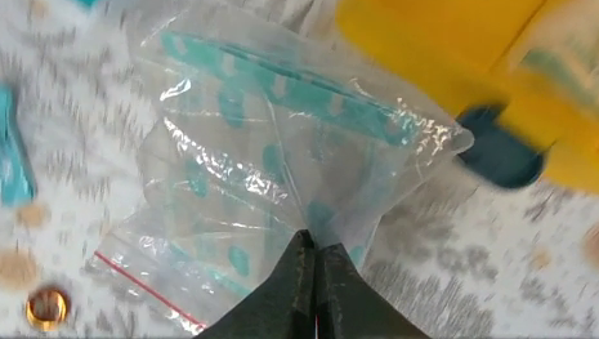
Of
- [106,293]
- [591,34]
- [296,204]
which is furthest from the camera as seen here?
[106,293]

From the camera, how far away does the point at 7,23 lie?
35.1cm

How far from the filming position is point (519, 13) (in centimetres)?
36.4

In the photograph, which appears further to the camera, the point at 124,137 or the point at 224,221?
the point at 124,137

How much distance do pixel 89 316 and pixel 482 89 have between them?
0.284 meters

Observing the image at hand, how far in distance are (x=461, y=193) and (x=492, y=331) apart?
0.333 feet

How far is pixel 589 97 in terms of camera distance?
0.351 meters

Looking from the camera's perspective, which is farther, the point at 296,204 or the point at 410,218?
the point at 410,218

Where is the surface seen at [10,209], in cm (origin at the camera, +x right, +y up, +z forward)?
(-18.4, -2.6, 36.1)

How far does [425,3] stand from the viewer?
0.361 m

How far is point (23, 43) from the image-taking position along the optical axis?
13.90 inches

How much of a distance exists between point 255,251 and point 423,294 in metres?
0.245

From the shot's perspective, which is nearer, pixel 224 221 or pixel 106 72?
pixel 224 221

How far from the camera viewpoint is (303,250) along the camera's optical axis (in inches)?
4.86

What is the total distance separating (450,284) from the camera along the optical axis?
38.2cm

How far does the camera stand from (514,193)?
14.91 inches

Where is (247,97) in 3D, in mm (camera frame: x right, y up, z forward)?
(-14, 20, 157)

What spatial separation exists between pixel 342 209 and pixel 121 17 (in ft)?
0.858

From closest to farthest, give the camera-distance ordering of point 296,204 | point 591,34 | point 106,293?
point 296,204 < point 591,34 < point 106,293

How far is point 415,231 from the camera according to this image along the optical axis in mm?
377

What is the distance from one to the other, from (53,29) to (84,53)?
0.078 ft

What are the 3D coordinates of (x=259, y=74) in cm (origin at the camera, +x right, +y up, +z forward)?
(-1.1, 2.6, 15.4)

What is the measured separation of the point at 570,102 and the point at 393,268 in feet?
0.519
